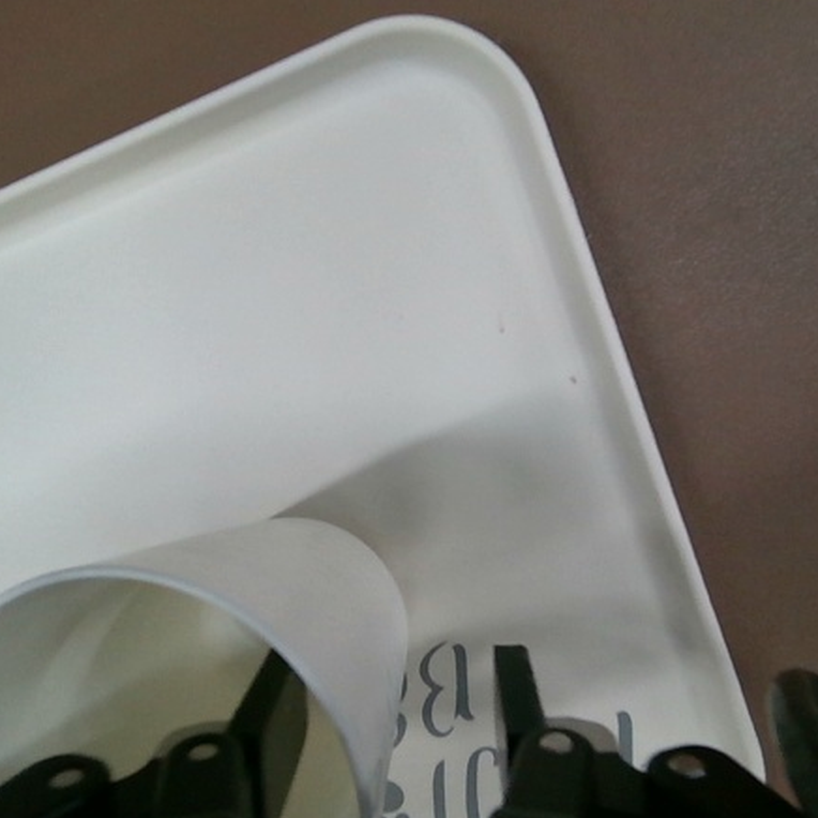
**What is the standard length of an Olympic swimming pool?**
An Olympic swimming pool is 50 metres long.

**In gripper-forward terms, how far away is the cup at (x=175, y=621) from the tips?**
0.8 inches

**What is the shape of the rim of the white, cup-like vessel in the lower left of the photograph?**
The rim of the vessel is round.

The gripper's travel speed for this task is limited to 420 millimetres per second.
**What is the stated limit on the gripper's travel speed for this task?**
The travel speed is limited to 420 millimetres per second.

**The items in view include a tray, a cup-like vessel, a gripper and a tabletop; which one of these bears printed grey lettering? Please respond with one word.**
Tray

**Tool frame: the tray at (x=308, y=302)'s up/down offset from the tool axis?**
Up: 3.4 inches

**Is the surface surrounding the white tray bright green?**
No, it is brown.

